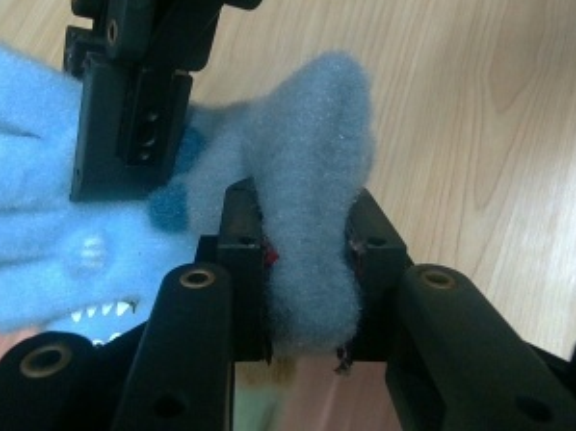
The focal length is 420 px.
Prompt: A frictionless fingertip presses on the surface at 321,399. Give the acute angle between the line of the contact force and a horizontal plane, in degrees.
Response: 89

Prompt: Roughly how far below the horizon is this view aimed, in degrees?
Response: 68

